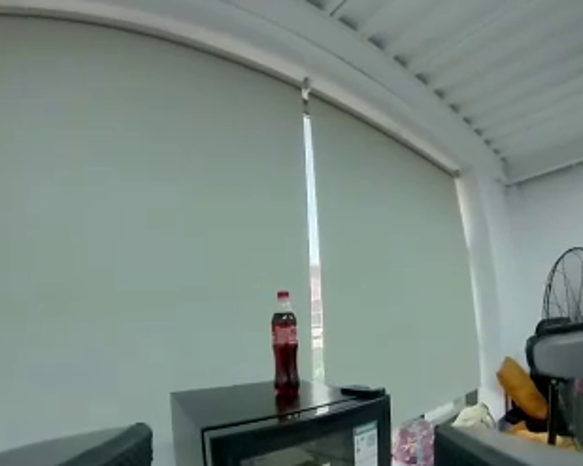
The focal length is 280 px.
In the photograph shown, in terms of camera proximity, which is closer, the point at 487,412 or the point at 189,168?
the point at 189,168

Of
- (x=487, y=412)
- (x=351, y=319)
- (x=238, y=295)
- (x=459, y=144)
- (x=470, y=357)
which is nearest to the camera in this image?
(x=238, y=295)

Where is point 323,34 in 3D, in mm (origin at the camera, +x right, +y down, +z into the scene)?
(161, -1085, 1456)

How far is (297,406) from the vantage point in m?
0.461

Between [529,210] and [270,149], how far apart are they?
119.06 inches

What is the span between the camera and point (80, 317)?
73.7 centimetres

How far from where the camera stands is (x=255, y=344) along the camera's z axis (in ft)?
3.298

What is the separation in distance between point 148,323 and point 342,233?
3.180ft

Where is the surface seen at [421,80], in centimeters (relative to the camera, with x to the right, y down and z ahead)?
(92.8, -116.1, 194.8)

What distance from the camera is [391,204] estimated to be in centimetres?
172.4

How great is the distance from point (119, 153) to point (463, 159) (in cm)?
255.0

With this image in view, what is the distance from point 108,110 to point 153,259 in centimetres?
60.6

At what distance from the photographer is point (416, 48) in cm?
170.1

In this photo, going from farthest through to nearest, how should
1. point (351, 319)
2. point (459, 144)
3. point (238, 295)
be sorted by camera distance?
point (459, 144) > point (351, 319) > point (238, 295)

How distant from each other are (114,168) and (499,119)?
9.615 feet

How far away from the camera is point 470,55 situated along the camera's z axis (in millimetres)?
1694

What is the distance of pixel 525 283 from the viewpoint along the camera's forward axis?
2.504m

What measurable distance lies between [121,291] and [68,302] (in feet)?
0.554

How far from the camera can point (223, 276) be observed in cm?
102.6

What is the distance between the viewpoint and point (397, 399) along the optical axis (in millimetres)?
1305

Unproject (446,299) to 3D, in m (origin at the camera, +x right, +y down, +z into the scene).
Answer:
(1.101, 0.435, 1.818)

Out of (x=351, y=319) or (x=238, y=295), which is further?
(x=351, y=319)

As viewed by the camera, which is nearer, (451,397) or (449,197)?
(451,397)
